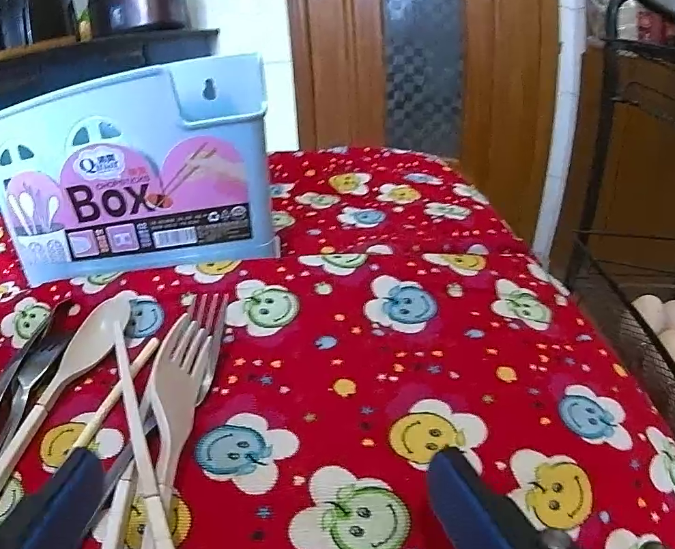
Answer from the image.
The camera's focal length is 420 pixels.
1. Measured from the camera, is the white chopstick at (x=153, y=499) farther than the spot at (x=237, y=157)? Format: JSON
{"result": false}
2. Now determine: the spot at (x=278, y=530) or the spot at (x=433, y=109), which is farther from the camera? Format: JSON
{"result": "spot at (x=433, y=109)"}
3. What's the z-distance of the spot at (x=353, y=377) from the camera? Report lengths in inches. Roughly is fine. Format: JSON
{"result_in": 7}
4. From where this photo was taken, how far away is the spot at (x=563, y=104)? Report lengths in inches. Roughly is fine. Format: JSON
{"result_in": 45}
